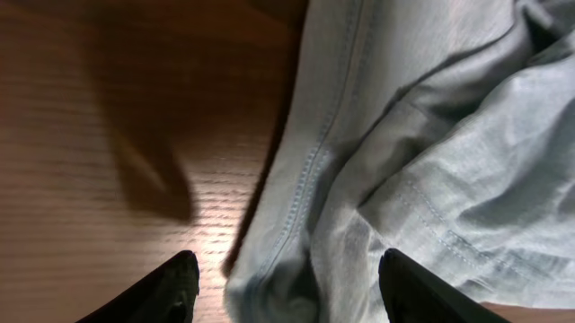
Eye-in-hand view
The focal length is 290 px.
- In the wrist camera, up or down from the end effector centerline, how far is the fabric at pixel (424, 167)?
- up 20 mm
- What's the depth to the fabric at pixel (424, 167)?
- 114 mm
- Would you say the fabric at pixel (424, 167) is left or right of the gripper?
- right
